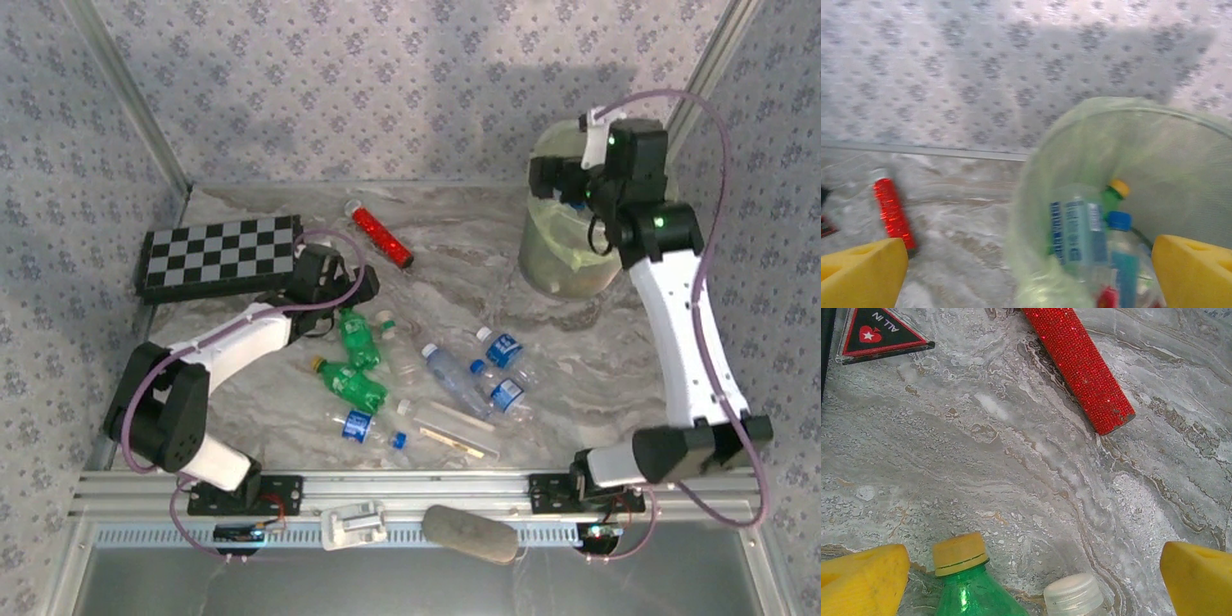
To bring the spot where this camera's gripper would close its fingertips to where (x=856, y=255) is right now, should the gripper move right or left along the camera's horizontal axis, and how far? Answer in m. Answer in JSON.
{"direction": "left", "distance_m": 0.053}

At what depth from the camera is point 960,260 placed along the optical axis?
47.2 cm

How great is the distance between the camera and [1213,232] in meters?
0.32

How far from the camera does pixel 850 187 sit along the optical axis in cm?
58.5

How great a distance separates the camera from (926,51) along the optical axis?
0.45 m

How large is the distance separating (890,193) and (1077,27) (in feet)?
1.59

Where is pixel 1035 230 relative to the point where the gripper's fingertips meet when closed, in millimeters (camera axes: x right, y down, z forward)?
(7, 40, 156)

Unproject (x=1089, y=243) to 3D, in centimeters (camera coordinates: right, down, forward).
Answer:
(7.1, 10.2, 28.6)

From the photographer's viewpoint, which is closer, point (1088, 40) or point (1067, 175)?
point (1067, 175)

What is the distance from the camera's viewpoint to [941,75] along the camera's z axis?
0.49 m

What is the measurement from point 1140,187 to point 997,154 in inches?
14.15

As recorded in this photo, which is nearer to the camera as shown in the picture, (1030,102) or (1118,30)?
(1118,30)

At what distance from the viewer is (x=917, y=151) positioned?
65.5 cm

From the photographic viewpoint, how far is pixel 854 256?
7.5 cm

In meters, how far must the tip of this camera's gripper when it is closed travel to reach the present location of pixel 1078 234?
0.21

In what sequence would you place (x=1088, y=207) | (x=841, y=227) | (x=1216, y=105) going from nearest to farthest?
(x=1088, y=207) → (x=1216, y=105) → (x=841, y=227)

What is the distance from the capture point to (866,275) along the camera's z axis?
0.07 meters

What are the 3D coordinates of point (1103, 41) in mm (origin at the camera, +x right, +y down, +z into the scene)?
(124, -182, 403)

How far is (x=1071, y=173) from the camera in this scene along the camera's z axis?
1.089 feet

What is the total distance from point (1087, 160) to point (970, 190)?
0.32 meters

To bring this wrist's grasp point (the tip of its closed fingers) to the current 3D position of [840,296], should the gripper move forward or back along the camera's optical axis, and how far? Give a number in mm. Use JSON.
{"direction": "back", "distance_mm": 30}

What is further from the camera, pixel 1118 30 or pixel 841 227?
pixel 841 227

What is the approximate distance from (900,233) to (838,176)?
0.28 m

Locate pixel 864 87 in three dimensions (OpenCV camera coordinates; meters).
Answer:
(-0.353, -0.145, 0.540)

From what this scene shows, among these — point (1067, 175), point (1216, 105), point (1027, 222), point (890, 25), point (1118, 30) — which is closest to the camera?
point (1027, 222)

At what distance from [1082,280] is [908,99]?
0.50 m

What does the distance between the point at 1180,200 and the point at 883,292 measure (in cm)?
37.8
